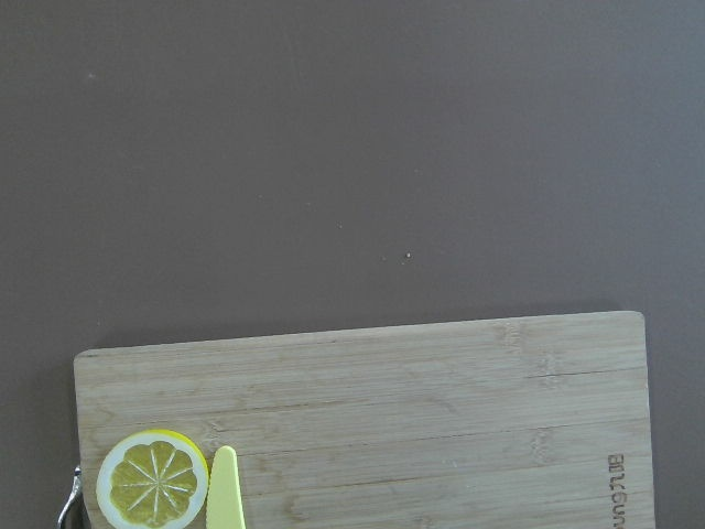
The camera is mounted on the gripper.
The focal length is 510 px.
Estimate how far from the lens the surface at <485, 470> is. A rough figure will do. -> It's roughly 0.31 m from the lens.
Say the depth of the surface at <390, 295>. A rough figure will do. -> Around 0.31 m.
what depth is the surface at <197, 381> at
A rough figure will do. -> It's 0.28 m away.
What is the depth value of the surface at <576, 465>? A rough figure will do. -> The surface at <576, 465> sits about 0.32 m away.
